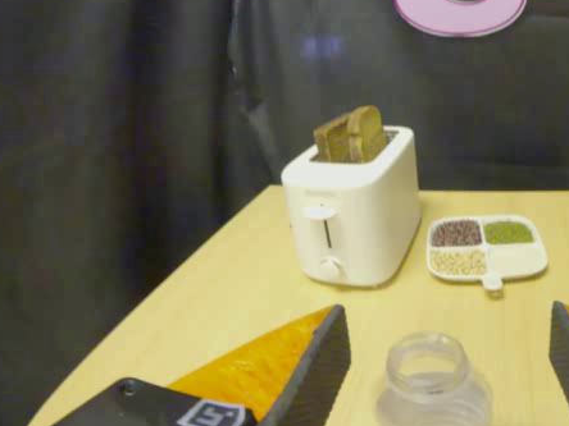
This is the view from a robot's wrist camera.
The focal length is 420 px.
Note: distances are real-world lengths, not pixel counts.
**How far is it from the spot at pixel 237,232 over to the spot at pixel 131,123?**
Roughly 27.1 centimeters.

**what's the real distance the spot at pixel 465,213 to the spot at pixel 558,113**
Roughly 30.7 centimeters.

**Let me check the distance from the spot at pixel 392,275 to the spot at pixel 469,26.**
Roughly 52.8 centimeters.

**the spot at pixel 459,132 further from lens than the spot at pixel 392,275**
Yes.

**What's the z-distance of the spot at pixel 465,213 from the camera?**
Roughly 61.2 centimeters.

